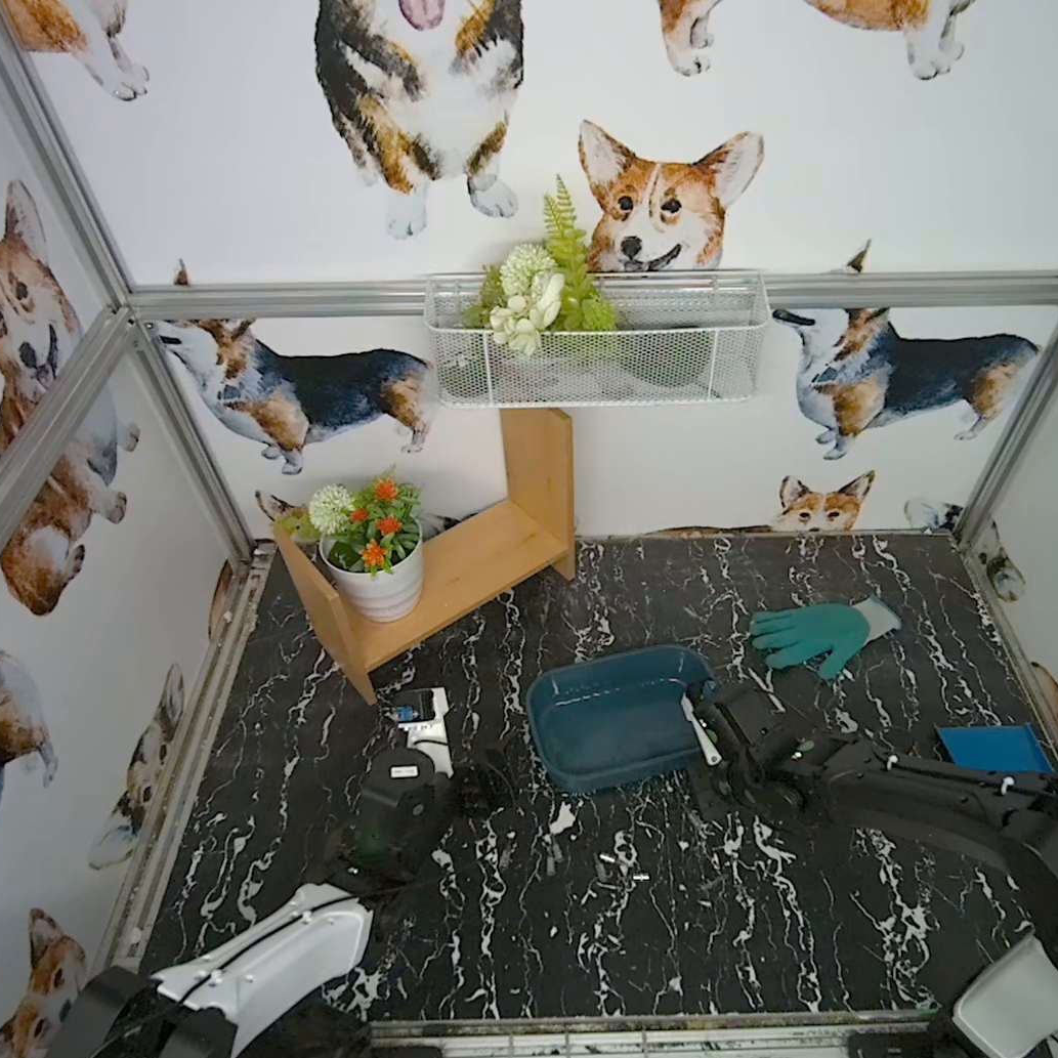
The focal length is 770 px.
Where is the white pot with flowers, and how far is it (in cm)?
(370, 536), 94.4 cm
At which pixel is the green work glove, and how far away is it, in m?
(837, 635), 1.101 m
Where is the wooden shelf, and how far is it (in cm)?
(480, 554), 116.2 cm
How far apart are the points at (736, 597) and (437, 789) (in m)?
0.593
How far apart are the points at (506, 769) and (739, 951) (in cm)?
33.3
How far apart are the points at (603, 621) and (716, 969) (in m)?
0.497
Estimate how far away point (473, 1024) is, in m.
0.805
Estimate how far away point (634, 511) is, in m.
1.257
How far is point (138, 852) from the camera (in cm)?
96.8
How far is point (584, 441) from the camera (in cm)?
114.3
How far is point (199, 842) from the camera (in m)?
0.923
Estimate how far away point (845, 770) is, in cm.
63.3
